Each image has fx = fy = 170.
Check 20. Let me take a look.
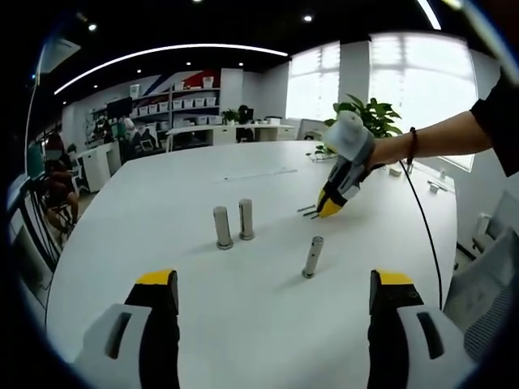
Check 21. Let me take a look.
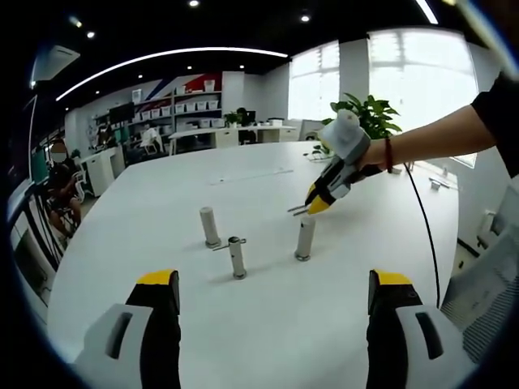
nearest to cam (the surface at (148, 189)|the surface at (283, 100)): the surface at (148, 189)
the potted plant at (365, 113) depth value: 670 mm
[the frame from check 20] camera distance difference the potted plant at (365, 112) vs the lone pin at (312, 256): 495 mm
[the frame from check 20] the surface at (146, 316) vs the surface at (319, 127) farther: the surface at (319, 127)
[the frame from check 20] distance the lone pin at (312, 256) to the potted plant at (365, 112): 816 mm
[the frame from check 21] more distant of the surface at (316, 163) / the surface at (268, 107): the surface at (268, 107)
